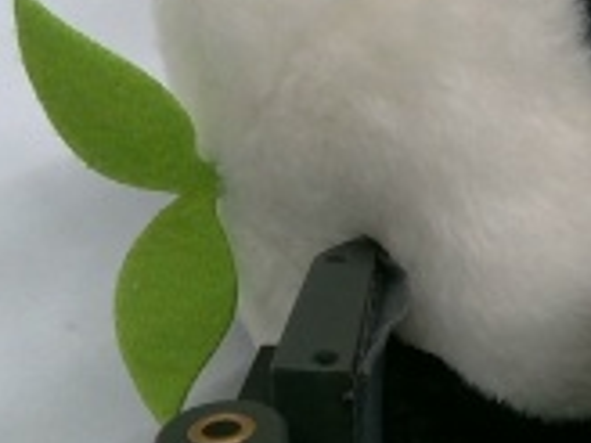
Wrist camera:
Compute the depth of the green felt leaf at 135,124 in camera coordinates. No need to be exact.
=> 12 centimetres.
Compute the depth of point 509,63 in camera coordinates. No need to be exact.
=> 9 centimetres.
Compute the depth of point 181,365 in camera coordinates. No need to be exact.
=> 13 centimetres.
Compute the depth of point 336,430 in camera coordinates. No need to be exact.
=> 7 centimetres.
Compute the depth of point 553,63 in camera coordinates. No need to be exact.
=> 8 centimetres.
Compute the depth of point 5,181 in camera coordinates. No need to be exact.
=> 18 centimetres.
Hey, which is nearer the camera, point 322,207 or point 311,394?
=> Point 311,394, by the look of it.
